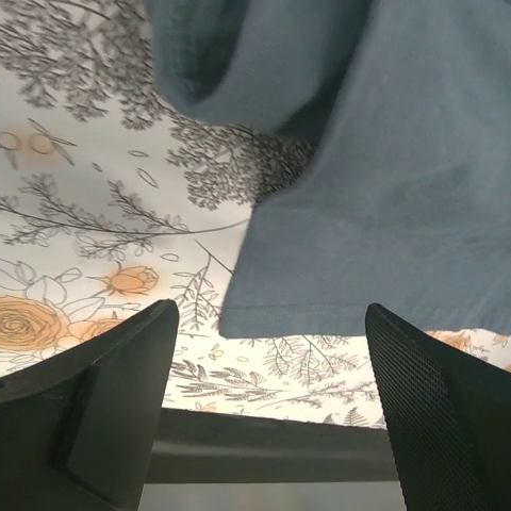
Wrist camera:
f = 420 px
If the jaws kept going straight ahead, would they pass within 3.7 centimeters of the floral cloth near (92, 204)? No.
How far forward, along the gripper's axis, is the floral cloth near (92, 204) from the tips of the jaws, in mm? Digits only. 26
